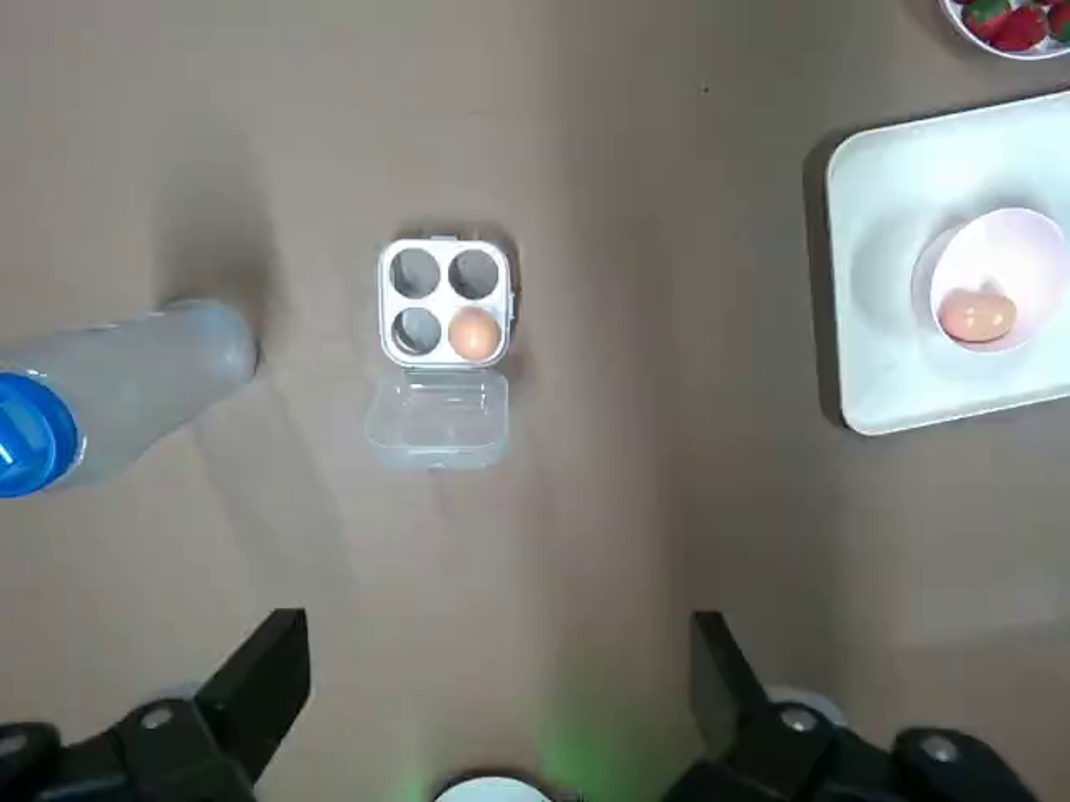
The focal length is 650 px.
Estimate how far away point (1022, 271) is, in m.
0.55
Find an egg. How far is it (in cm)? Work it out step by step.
Pixel: (973, 316)
Endpoints: (976, 291), (976, 345)
Apparent span = 345 - 291 = 54 px
Real span: about 4.6 cm
Distance = focal length * real span / apparent span = 650 * 4.6 / 54 = 55.4 cm
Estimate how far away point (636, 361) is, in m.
0.57
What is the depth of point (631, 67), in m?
0.51
